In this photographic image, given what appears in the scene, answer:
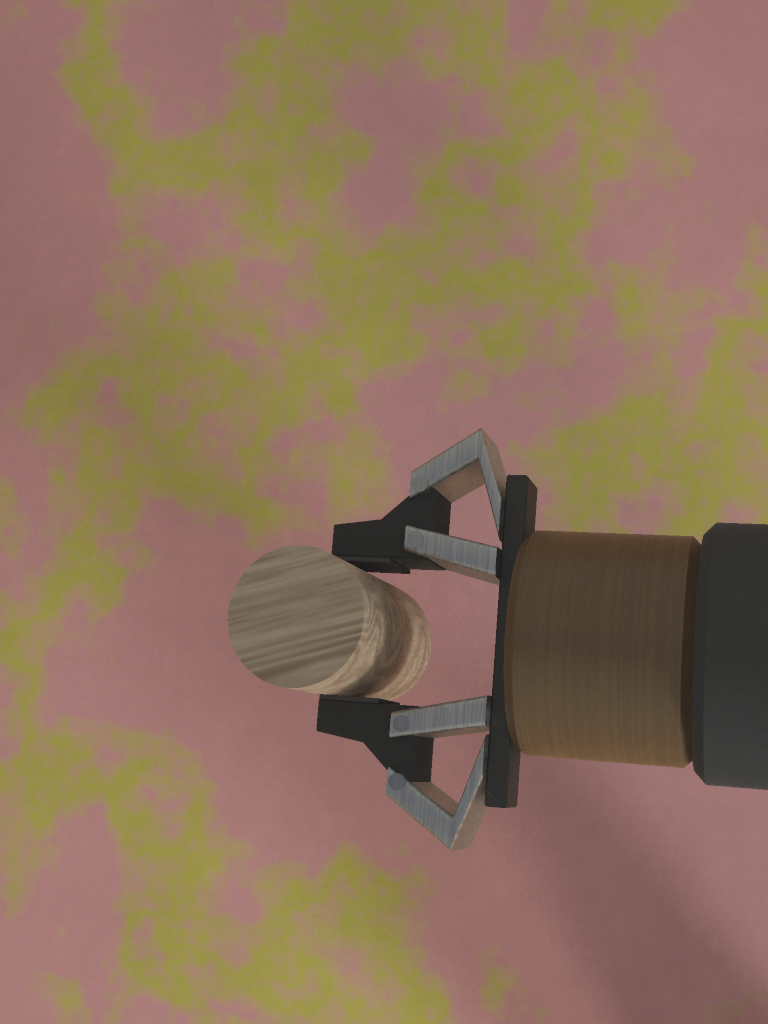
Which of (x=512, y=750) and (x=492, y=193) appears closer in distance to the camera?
(x=512, y=750)

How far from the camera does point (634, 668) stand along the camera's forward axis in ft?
1.169

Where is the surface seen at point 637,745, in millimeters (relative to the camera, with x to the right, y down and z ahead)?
(63, 58, 366)

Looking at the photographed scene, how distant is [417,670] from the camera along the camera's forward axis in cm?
43.0

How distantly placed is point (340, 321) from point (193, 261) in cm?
7.3

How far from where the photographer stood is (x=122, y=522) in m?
0.670

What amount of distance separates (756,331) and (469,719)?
0.350 metres

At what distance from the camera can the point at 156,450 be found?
67.0 cm

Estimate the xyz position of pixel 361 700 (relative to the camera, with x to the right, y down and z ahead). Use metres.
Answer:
(-0.006, 0.050, 0.390)

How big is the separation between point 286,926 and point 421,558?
323 millimetres

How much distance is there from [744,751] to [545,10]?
1.417 ft

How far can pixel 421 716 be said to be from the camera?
382 millimetres

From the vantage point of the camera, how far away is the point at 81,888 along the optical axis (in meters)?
0.663

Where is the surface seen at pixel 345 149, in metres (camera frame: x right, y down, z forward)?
(-0.018, -0.167, 0.674)

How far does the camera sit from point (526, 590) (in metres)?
0.367

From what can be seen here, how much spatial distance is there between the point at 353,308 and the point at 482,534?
119mm

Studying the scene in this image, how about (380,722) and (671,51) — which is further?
(671,51)

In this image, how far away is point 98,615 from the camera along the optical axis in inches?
26.30

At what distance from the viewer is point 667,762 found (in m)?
0.371

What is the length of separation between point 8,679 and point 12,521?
72mm

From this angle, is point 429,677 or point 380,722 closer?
point 380,722
